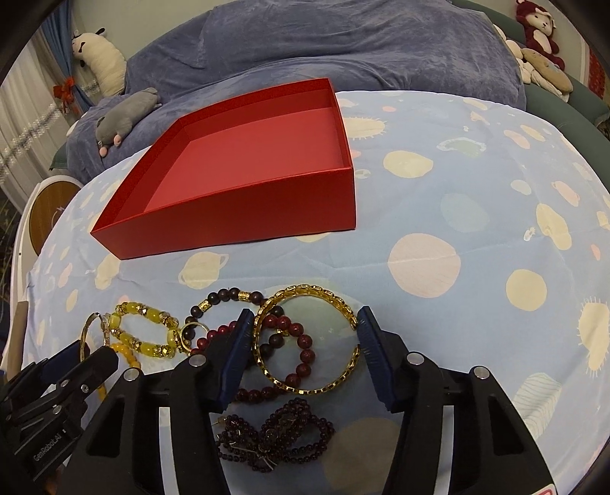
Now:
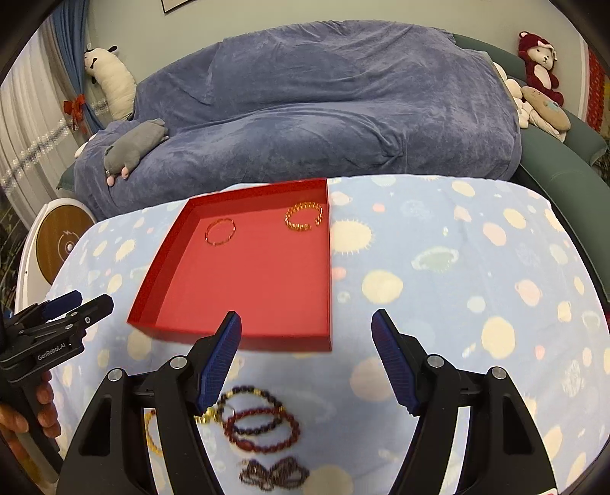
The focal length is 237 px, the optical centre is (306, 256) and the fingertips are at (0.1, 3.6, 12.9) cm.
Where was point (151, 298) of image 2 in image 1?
[129, 202]
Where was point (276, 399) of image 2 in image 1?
[274, 304]
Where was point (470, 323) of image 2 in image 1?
[520, 204]
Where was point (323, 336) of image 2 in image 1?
[344, 171]
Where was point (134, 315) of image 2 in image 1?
[105, 220]
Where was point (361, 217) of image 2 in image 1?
[371, 115]
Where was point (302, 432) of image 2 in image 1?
[317, 358]
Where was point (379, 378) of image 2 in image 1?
[429, 261]
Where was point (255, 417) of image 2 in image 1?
[241, 338]
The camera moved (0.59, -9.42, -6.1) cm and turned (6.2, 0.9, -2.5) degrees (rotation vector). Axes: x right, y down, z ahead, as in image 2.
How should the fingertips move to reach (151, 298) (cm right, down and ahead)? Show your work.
Same point in image 1: (129, 202)
Lens distortion: too large to triangulate
Depth by eye ≈ 26.6 cm
Right of the camera ≈ -20.9 cm
Down from the camera ≈ 5.7 cm
Offset = (right, down, depth) − fingertips = (-20.9, 5.7, 26.6) − (0.1, 3.6, 12.9) = (-21.0, 2.1, 13.7) cm
Between the fingers? no
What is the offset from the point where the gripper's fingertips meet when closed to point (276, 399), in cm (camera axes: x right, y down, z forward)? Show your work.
Same point in image 1: (274, 304)
Lens distortion: too large to triangulate
Depth by eye ≈ 19.4 cm
Right of the camera ≈ -2.9 cm
Down from the camera ≈ 13.7 cm
Offset = (right, down, depth) − fingertips = (-2.9, 13.7, 19.4) − (0.1, 3.6, 12.9) = (-3.0, 10.1, 6.5) cm
Between the fingers? no
